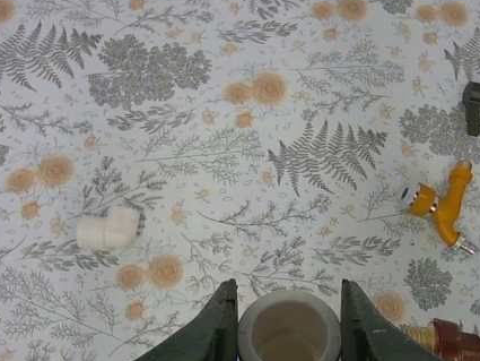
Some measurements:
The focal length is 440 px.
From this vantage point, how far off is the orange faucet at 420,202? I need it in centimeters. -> 51.4 cm
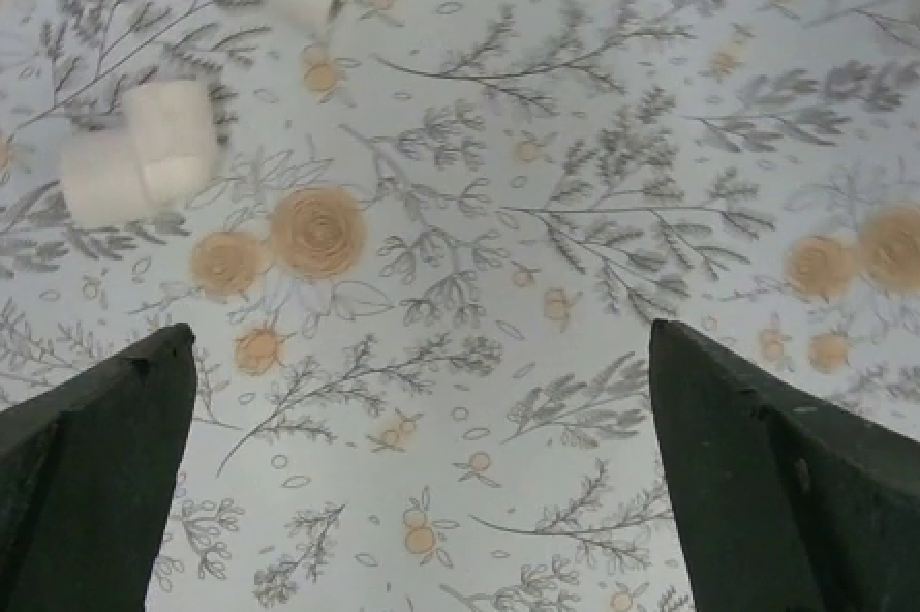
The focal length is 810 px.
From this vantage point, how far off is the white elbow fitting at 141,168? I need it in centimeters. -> 30.5 cm
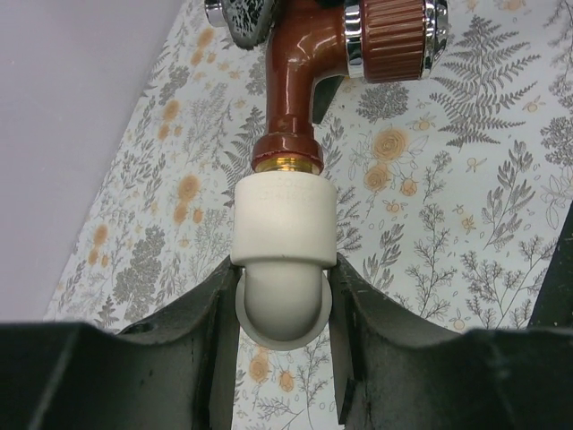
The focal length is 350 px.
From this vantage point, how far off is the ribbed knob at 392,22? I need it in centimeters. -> 13.3 cm
